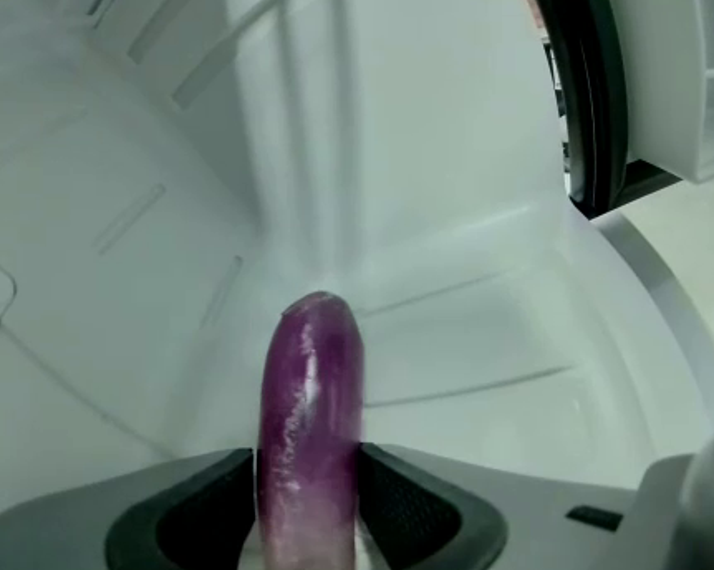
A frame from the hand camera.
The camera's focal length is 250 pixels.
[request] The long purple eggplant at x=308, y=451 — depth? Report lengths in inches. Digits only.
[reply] 2.8
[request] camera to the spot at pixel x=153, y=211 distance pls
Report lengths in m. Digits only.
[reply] 0.093
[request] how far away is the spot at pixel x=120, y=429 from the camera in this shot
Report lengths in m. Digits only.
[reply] 0.054
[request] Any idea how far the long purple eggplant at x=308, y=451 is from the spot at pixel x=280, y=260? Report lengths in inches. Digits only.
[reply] 5.1
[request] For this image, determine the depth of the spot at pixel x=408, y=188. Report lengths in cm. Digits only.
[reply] 15.7
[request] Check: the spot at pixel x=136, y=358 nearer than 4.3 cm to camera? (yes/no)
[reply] no
